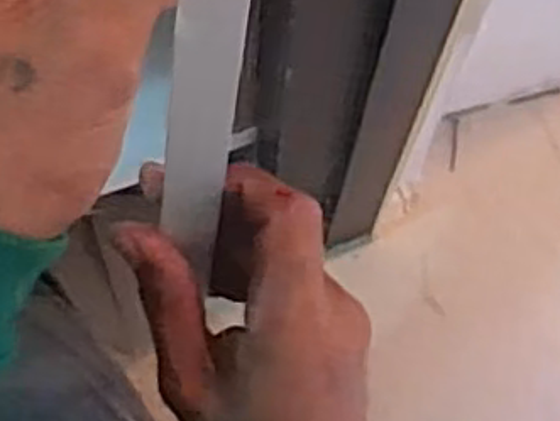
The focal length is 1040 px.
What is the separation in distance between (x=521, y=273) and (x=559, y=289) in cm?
3.2

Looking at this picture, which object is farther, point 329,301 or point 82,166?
point 329,301

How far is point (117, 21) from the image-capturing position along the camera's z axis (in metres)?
0.256

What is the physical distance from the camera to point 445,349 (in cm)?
86.1

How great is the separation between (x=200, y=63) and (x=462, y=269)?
22.67 inches

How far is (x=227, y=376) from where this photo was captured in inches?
15.54

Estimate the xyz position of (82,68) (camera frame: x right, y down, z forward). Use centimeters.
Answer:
(-4.9, -3.5, 25.2)

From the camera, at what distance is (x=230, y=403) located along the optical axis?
39.4cm

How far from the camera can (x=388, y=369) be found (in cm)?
85.3

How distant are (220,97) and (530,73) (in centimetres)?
61.1

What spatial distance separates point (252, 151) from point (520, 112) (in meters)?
0.325

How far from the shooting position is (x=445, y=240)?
88.3cm

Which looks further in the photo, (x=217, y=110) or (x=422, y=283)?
(x=422, y=283)

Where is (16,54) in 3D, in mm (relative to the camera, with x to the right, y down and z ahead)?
(-64, -38, 248)

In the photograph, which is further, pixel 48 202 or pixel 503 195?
pixel 503 195

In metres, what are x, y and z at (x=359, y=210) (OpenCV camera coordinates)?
(0.060, 0.000, 0.794)

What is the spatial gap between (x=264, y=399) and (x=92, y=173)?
0.153m

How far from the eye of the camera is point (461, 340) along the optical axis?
0.862 meters

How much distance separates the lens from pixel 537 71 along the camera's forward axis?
0.903 m

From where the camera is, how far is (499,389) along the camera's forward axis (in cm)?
86.0

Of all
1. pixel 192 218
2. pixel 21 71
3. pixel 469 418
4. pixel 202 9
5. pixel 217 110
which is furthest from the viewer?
pixel 469 418

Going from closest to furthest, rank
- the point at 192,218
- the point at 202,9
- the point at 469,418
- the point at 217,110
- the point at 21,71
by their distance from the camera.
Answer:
the point at 21,71 → the point at 202,9 → the point at 217,110 → the point at 192,218 → the point at 469,418

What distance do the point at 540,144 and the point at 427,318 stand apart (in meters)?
0.185
